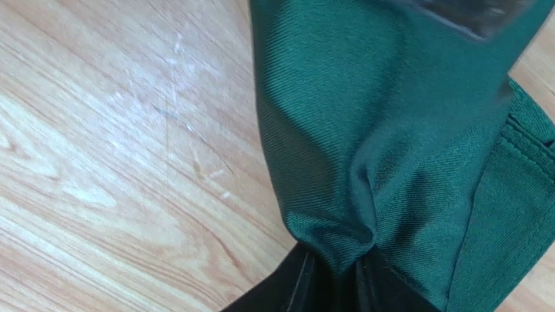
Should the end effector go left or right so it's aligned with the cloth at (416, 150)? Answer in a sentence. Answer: To bring the tool in line with the cloth at (416, 150), nudge it right.
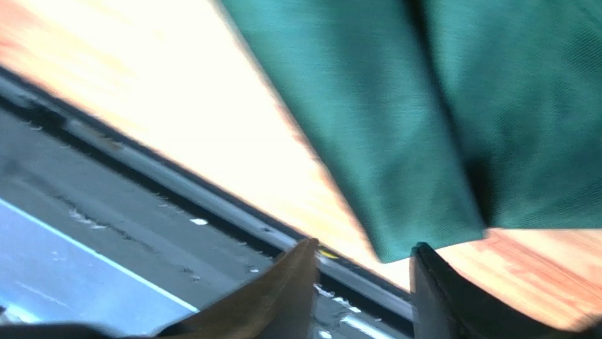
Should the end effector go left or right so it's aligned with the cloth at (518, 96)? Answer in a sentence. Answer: To bring the tool in line with the cloth at (518, 96), nudge it right.
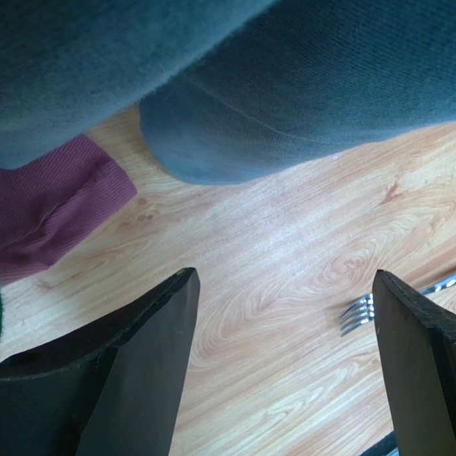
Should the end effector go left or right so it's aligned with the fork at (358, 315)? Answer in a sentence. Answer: To bring the tool in line with the fork at (358, 315), nudge it right.
